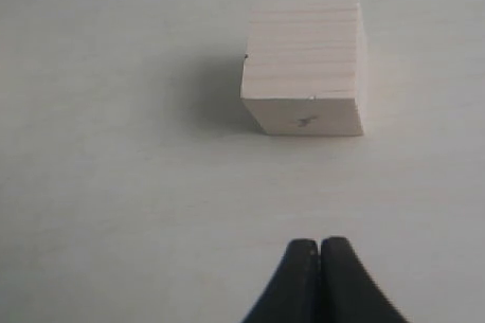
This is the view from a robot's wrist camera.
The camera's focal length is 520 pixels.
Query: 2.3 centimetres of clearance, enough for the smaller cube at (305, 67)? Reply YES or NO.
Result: NO.
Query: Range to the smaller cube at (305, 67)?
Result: Approximately 225 millimetres.
